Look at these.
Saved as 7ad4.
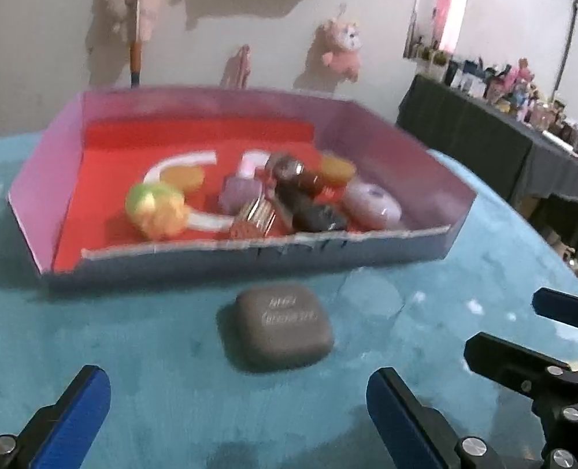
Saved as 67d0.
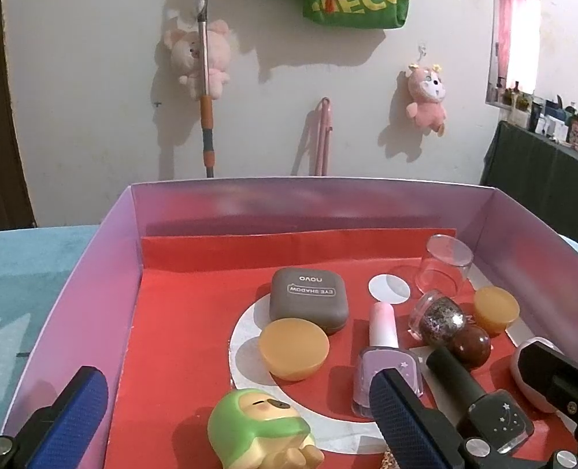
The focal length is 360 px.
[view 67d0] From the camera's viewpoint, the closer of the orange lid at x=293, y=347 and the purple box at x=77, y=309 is the purple box.
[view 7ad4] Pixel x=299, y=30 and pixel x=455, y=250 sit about 46.1 inches from each other.
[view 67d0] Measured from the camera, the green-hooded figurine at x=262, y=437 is 4.4 inches away.
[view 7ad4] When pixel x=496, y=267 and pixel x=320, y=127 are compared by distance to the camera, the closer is pixel x=496, y=267.
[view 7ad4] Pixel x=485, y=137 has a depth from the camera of 44.1 inches.
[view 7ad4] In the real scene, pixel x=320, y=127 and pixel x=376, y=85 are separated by 46.6 inches, point to point.
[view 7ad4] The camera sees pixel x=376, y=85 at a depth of 56.3 inches.
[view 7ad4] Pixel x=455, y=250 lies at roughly 12.3 inches from the camera.
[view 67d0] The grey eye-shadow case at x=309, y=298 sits 8.3 inches from the camera.
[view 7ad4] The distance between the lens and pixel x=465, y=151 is 48.1 inches.
